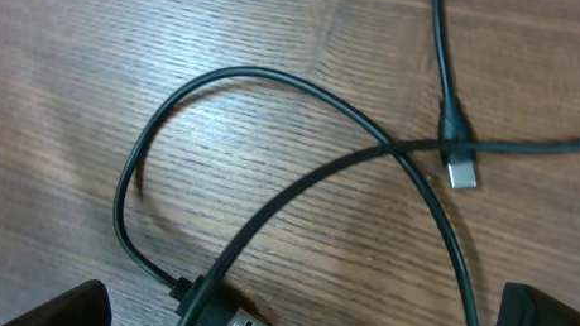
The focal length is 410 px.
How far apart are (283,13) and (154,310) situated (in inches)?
4.64

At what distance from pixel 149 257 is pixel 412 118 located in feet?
0.35

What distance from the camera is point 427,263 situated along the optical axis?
13.0 cm

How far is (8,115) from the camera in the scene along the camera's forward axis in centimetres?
17.6

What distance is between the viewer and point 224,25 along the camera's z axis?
154 mm

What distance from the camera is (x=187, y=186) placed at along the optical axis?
0.502 feet

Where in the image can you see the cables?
(397, 152)

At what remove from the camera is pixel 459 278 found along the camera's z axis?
4.96 inches

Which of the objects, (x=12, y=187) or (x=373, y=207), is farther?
(x=12, y=187)

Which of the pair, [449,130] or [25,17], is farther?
[25,17]

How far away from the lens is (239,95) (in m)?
0.15

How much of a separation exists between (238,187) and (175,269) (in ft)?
0.12

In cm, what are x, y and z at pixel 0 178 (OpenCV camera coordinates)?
(-11.9, 0.6, 17.4)

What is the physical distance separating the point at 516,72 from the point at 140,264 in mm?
146

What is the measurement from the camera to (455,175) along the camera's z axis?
0.13m

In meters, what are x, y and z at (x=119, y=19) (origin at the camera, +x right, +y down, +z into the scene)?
(-0.068, -0.057, 0.165)

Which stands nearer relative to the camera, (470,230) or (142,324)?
(470,230)

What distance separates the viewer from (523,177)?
0.12m
